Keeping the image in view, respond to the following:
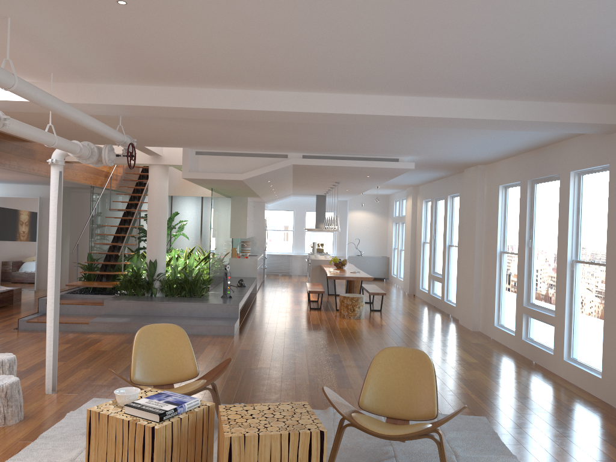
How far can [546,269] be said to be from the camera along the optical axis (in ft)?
21.9

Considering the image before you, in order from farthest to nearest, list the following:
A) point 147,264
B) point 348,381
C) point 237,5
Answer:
point 147,264 > point 348,381 > point 237,5

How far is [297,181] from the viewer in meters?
10.8

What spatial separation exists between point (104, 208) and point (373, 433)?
9221 mm

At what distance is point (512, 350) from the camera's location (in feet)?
24.2

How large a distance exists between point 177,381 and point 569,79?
3902 millimetres

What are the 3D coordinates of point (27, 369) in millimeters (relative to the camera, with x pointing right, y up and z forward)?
(-2991, -1475, 5698)

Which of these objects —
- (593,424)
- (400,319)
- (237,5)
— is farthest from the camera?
(400,319)

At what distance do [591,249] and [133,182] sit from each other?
10078mm

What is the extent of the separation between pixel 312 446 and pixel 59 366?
13.3 feet

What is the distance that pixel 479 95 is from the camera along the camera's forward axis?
15.1 feet

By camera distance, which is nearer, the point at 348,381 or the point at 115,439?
the point at 115,439

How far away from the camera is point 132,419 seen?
296cm

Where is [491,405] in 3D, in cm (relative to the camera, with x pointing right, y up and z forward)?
(172, -163, 500)

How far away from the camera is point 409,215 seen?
13.7 meters

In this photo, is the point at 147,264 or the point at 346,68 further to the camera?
the point at 147,264

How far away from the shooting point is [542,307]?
6.70 meters

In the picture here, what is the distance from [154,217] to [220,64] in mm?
5403

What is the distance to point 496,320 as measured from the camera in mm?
8084

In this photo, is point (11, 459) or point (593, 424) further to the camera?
point (593, 424)

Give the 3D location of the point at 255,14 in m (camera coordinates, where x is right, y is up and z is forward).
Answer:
(-0.29, 1.21, 3.00)

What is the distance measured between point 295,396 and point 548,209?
3.95 metres

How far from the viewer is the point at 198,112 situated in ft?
16.0
